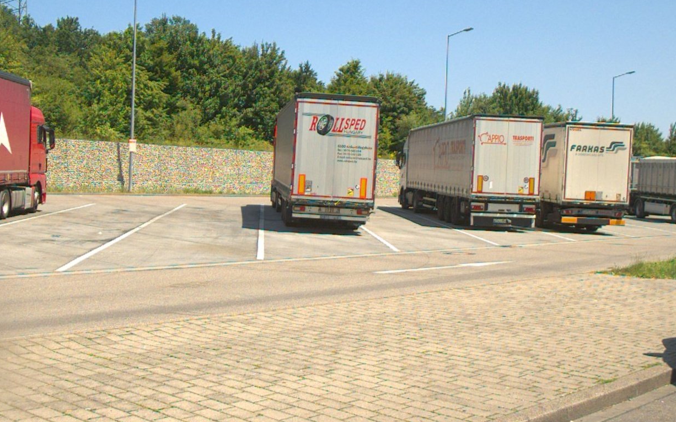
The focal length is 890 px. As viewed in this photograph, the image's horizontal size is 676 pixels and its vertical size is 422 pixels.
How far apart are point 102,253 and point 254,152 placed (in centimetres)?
3751

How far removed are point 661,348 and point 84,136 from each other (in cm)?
4391

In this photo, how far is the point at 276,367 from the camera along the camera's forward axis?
693cm

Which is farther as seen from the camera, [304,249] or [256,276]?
[304,249]

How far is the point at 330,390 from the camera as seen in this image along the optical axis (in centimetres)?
637

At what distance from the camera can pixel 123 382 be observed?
627cm

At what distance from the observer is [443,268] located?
57.4ft

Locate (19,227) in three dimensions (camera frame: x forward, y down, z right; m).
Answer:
(23.25, 0.42, -8.47)

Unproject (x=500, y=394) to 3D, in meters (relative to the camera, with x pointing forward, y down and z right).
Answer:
(6.52, 1.25, 1.17)

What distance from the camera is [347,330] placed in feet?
28.9

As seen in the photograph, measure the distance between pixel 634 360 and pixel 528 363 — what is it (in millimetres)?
1130

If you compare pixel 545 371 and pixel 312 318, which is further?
pixel 312 318

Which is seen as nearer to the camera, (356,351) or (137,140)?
(356,351)

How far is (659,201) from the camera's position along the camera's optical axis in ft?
164

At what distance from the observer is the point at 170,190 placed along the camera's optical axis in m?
49.8

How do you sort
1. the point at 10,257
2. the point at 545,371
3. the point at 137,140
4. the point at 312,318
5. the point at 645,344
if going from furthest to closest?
1. the point at 137,140
2. the point at 10,257
3. the point at 312,318
4. the point at 645,344
5. the point at 545,371

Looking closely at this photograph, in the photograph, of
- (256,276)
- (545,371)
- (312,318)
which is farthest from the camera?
(256,276)

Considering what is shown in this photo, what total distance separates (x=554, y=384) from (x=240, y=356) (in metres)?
2.49

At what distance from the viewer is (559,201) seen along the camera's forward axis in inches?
1341

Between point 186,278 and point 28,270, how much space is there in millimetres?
2929

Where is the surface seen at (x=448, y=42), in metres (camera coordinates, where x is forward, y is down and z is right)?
(69.61, -12.51, 8.56)

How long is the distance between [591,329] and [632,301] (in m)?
2.75

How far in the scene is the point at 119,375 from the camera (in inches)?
253
